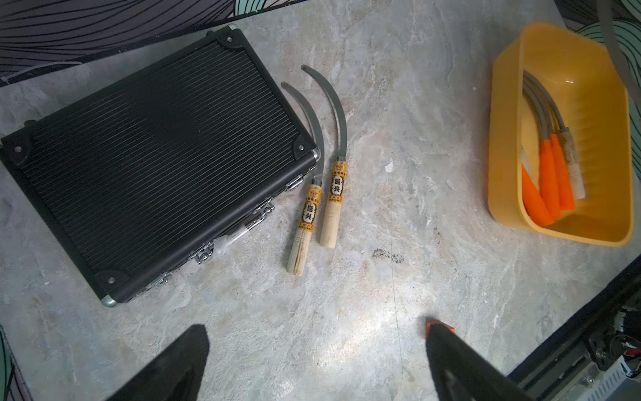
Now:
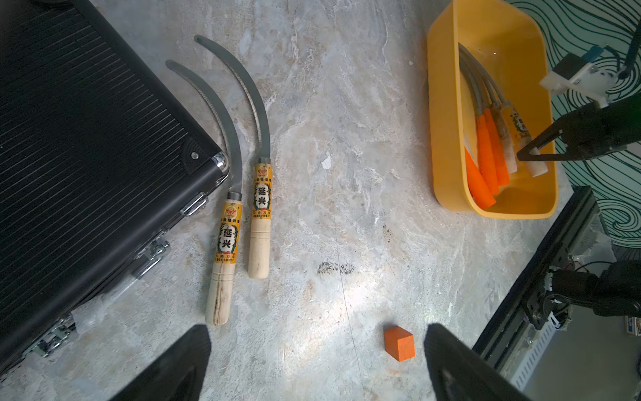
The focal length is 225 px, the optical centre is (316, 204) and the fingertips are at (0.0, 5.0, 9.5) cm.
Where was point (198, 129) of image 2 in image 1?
[304, 130]
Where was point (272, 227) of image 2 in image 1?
[341, 211]
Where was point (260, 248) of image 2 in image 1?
[332, 224]
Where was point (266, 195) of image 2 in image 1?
[340, 185]
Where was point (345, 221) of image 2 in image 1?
[400, 218]
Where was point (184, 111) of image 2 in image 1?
[296, 117]
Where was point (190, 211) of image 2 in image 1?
[291, 185]
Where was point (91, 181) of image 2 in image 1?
[239, 157]
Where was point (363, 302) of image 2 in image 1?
[409, 291]
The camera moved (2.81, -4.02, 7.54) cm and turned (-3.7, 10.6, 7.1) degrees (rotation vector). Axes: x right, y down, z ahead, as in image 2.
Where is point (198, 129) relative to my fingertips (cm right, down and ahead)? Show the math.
Match in image 1: (304, 130)
Lens distortion: small
Corrected for the turn = (304, 130) rotated by (3.7, -10.6, -7.1) degrees = (250, 116)
Disparity in x = 250 - 198 = 52 px
Pixels from centre = 250 - 316 = -66 px
Depth = (focal length * move right - pixels from centre * move ahead) / disparity = (225 * 2.81 - (-66) * 7.54) / 52 = (632.25 - (-497.64)) / 52 = 1129.89 / 52 = 21.7 cm
Right of the camera: about -11.3 cm
Down from the camera: about -6.8 cm
Offset = (right, down, depth) - fingertips = (-11.3, -6.8, 21.7) - (0.0, 5.0, 9.5) = (-11.3, -11.8, 12.2) cm
Between the fingers? no
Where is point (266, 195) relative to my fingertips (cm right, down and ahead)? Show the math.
Match in image 1: (340, 185)
Lens distortion: small
Corrected for the turn = (340, 185) rotated by (3.7, -10.6, -7.1) degrees = (295, 170)
Disparity in x = 295 - 266 = 29 px
Pixels from centre = 295 - 316 = -21 px
Depth = (focal length * move right - pixels from centre * move ahead) / disparity = (225 * 2.81 - (-21) * 7.54) / 29 = (632.25 - (-158.34)) / 29 = 790.59 / 29 = 27.3 cm
Right of the camera = (x - centre x) * depth / focal length = (266 - 316) * 27.3 / 225 = -6.1 cm
Down from the camera = (y - centre y) * depth / focal length = (195 - 204) * 27.3 / 225 = -1.1 cm
Offset = (right, down, depth) - fingertips = (-6.1, -1.1, 27.3) - (0.0, 5.0, 9.5) = (-6.1, -6.1, 17.8) cm
Between the fingers? no
